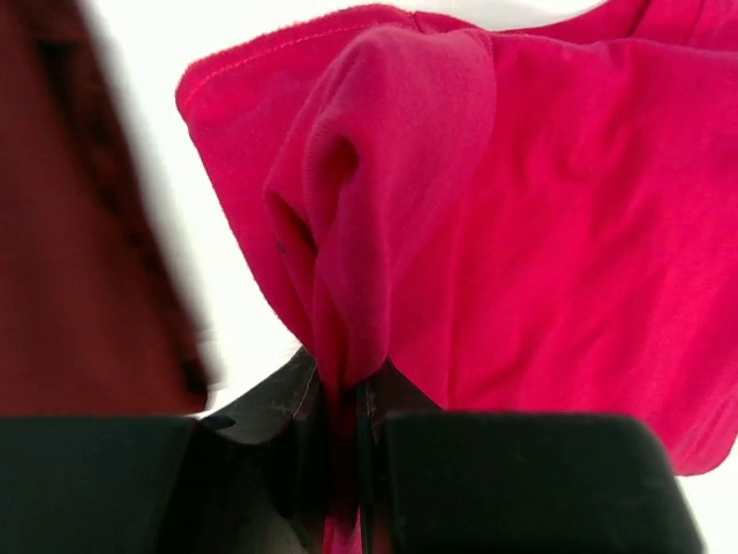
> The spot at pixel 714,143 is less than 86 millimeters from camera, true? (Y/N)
N
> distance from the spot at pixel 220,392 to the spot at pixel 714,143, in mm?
254 millimeters
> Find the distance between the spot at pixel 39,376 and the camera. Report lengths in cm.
19.6 centimeters
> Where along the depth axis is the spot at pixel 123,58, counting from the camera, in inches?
6.8 inches
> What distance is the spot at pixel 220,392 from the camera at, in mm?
228 millimeters
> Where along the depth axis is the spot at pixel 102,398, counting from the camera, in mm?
201 millimeters
